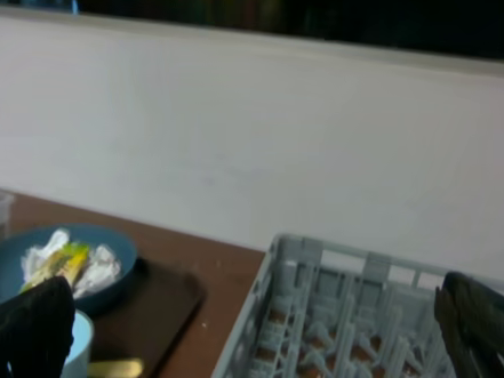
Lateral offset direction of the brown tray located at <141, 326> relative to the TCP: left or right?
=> left
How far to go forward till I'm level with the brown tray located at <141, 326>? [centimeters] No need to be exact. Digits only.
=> 28
